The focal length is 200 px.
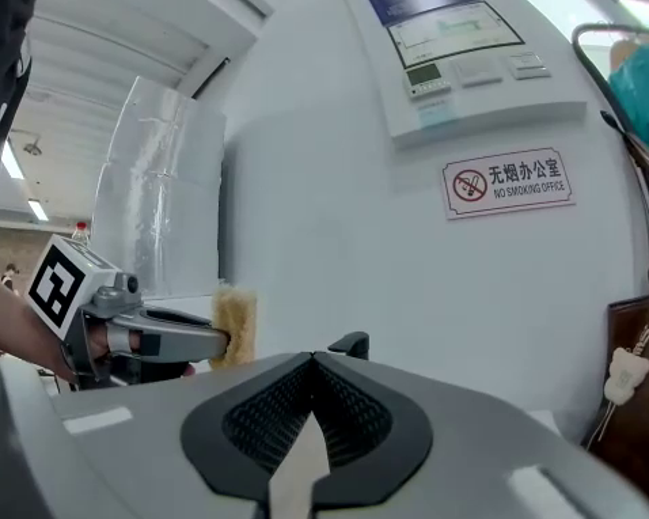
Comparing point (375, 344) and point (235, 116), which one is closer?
point (375, 344)

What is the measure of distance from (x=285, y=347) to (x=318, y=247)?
276 mm

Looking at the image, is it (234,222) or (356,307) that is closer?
(356,307)

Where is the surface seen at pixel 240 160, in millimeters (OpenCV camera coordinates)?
(-301, -358, 667)

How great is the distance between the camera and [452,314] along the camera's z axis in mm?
330

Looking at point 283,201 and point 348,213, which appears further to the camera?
point 283,201

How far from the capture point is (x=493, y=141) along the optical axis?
295 mm

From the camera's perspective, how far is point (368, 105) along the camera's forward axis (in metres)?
0.430

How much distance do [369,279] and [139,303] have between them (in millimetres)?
382

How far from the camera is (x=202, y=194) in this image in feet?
1.831

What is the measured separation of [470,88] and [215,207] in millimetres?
720

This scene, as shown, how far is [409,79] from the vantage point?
0.332 metres

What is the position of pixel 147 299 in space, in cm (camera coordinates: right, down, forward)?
(-43.0, 10.0, 39.8)

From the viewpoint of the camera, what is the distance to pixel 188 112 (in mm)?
503

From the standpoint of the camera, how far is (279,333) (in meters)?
0.528

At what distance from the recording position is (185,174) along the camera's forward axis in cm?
50.8

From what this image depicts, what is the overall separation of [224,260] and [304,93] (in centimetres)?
61.0

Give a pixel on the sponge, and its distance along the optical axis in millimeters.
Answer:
(236,321), 173 millimeters
